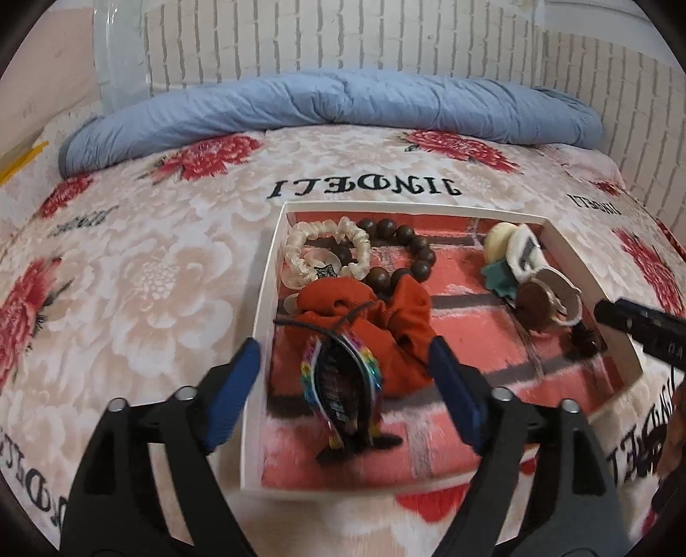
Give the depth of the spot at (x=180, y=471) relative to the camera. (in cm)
4.1cm

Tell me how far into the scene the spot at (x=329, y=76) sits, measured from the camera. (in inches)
23.2in

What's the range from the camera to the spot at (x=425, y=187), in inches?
14.1in

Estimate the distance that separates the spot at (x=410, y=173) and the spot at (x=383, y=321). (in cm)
30.3cm

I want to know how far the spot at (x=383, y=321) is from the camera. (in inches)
6.4in

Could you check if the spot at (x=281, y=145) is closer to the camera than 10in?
No

